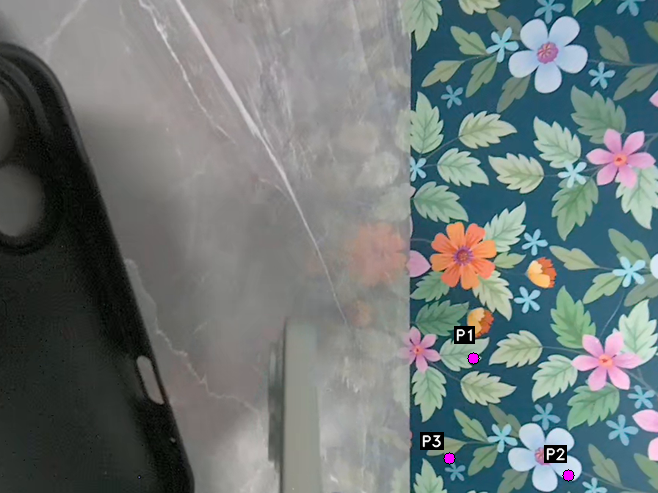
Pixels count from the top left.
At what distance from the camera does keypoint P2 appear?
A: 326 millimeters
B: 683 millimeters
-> B
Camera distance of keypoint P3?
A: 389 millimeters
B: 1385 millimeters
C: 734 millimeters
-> C
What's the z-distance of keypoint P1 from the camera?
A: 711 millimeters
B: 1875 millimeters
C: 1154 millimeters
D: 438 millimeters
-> A
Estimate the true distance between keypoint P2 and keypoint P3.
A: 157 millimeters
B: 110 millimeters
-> A
